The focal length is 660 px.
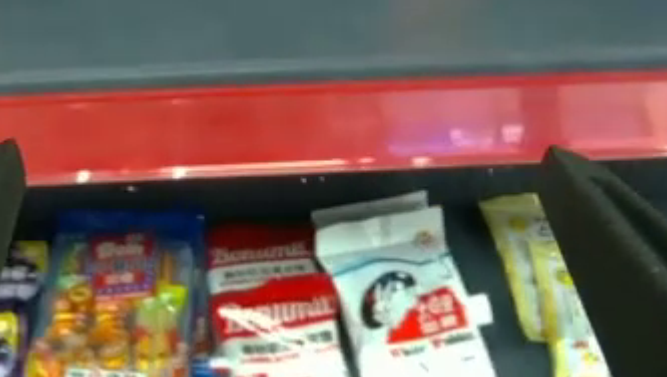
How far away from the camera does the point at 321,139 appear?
297mm

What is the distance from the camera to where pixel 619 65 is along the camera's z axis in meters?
0.32

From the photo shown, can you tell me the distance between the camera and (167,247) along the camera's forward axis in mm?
688

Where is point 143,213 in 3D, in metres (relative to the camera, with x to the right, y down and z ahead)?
(-0.214, 0.029, 0.714)

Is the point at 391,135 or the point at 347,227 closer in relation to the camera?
the point at 391,135

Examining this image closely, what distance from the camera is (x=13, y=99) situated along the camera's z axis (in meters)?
0.27

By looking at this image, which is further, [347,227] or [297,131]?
[347,227]

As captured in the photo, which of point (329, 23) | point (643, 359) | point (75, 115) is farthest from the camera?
point (329, 23)

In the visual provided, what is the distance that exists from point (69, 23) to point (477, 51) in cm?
19.7

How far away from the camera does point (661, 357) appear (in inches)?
3.79

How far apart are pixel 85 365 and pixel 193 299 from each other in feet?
0.41

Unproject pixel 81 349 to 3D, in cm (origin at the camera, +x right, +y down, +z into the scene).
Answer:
(-24.1, 15.5, 59.6)

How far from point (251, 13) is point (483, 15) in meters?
0.12

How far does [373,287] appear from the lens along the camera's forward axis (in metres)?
0.66

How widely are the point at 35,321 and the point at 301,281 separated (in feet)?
0.91

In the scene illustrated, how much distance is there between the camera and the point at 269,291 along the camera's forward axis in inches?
25.84

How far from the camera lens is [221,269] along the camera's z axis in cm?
69.8

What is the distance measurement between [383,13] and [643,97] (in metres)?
0.12

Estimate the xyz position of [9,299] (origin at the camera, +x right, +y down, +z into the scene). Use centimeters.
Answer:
(-33.9, 11.7, 64.3)

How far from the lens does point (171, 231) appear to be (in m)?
0.70

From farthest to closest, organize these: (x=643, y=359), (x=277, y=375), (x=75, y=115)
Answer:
(x=277, y=375) > (x=75, y=115) > (x=643, y=359)

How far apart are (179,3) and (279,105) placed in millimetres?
93

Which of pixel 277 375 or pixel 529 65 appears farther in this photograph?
pixel 277 375
